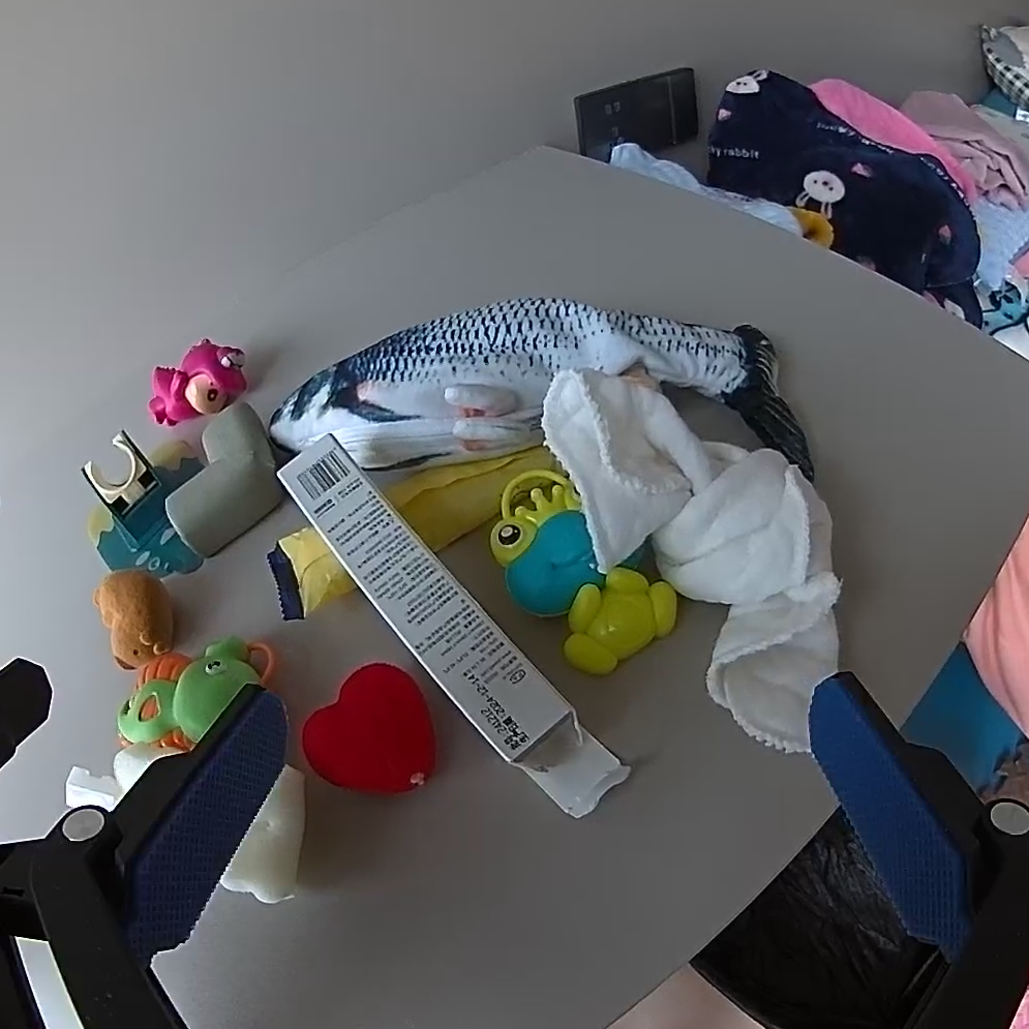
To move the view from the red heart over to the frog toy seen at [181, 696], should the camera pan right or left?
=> left
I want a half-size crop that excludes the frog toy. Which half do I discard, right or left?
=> left
